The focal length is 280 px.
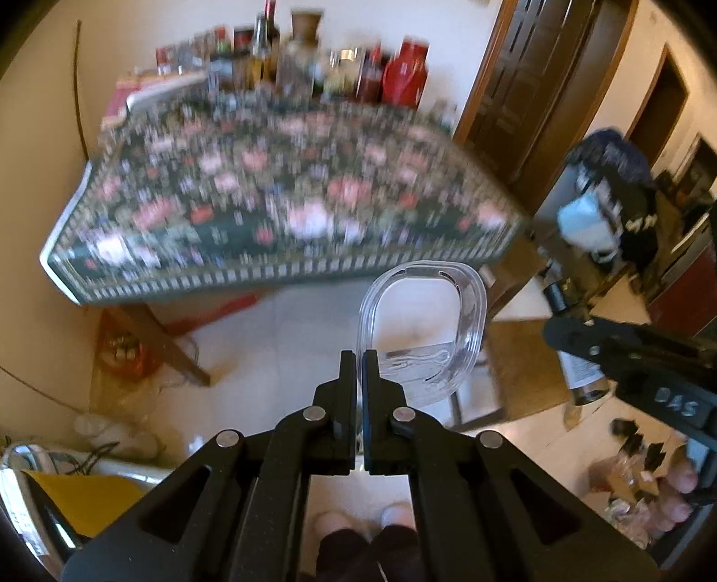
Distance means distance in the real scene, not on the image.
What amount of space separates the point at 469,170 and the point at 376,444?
19.56 inches

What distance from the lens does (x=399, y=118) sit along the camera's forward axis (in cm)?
54.5

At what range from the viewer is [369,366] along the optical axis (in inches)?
4.31

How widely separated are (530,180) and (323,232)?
1.789 m

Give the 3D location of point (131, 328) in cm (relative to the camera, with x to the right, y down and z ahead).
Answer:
(-45.7, 7.6, 42.1)

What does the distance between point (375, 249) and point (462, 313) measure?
228mm

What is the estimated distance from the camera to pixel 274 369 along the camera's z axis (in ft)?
2.935

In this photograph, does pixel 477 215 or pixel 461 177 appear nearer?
pixel 477 215

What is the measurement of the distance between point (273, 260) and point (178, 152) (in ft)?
0.908

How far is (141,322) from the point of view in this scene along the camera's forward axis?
1.435 ft

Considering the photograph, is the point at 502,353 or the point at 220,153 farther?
the point at 502,353

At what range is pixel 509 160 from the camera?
157.4 cm

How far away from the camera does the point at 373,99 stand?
581 mm

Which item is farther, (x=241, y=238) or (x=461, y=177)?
(x=461, y=177)

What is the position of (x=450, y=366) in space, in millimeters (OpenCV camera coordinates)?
(51, 42, 144)

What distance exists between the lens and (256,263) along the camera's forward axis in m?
0.332

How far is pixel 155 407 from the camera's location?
0.713m

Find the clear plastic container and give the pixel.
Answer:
[423,328]
